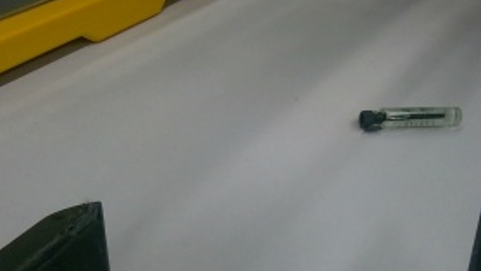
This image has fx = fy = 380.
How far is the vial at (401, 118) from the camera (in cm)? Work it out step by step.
True size ≈ 5.3 cm
Opposite edges: (359, 121), (460, 114)
Apparent size = √((460 - 359)² + (121 - 114)²) = 101 px
Distance = focal length · true size / apparent size = 380 · 5.3 / 101 = 19.9 cm
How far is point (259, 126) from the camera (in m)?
0.19
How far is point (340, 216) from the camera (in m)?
0.16
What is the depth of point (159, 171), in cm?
16.9
